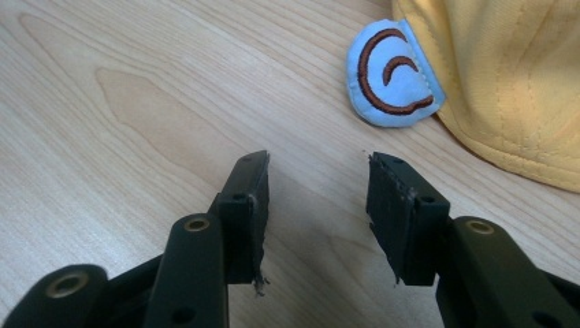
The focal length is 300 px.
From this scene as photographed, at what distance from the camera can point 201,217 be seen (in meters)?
0.070

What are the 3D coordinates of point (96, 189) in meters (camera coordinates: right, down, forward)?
(-0.075, 0.010, 0.115)

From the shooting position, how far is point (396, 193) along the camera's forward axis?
0.077 metres

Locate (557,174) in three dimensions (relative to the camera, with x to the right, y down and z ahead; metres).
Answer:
(0.107, 0.004, 0.118)

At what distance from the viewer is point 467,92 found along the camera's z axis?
0.382ft

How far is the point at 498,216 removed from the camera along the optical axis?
4.57 inches

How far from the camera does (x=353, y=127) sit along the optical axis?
0.424 ft

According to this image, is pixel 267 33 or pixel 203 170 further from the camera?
pixel 267 33

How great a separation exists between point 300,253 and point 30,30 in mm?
171

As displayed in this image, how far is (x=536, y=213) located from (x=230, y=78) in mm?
141

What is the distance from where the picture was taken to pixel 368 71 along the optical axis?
121 millimetres

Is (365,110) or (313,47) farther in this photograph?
(313,47)

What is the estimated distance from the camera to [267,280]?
101mm

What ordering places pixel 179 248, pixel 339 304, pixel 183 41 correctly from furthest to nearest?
pixel 183 41
pixel 339 304
pixel 179 248

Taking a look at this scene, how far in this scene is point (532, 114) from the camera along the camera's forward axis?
0.112 metres

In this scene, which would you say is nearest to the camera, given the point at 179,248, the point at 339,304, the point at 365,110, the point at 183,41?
the point at 179,248

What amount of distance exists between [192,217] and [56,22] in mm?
152

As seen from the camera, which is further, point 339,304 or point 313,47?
point 313,47

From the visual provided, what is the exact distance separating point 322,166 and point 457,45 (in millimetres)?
70

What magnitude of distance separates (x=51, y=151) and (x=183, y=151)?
2.16 inches

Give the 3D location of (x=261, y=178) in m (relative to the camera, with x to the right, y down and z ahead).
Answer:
(-0.008, 0.004, 0.084)

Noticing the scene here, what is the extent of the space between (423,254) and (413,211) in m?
0.011

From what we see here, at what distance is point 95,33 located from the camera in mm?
149
